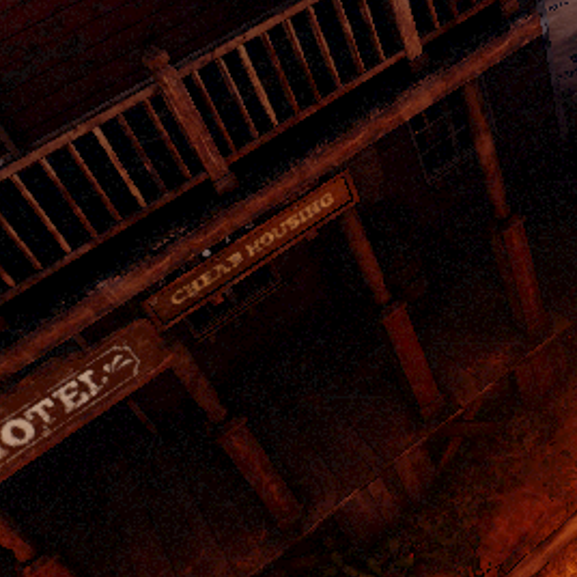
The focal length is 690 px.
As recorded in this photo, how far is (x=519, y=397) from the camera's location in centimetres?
845

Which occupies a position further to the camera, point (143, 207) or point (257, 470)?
point (257, 470)

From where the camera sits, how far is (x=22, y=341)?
4.90m

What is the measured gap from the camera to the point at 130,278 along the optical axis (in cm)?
506

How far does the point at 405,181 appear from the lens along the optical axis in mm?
9861

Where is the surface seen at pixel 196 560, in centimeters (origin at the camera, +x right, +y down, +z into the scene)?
(-97, 299, 768)

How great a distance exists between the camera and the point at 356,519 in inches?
304

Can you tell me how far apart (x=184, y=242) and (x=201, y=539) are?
4.20 m

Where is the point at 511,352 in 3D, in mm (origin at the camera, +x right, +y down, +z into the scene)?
(2693, 762, 8061)

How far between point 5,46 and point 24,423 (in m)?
4.00

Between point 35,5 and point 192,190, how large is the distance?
3125mm

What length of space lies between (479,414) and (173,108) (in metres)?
5.55

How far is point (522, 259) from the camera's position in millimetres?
7517

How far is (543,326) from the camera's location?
810 centimetres

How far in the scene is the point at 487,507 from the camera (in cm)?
778

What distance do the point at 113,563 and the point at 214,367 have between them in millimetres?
2753

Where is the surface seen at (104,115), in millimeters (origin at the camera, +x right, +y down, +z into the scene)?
(-1199, -1150, 4685)

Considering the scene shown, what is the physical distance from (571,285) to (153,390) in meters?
6.13

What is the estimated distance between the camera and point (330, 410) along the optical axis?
8.57 metres
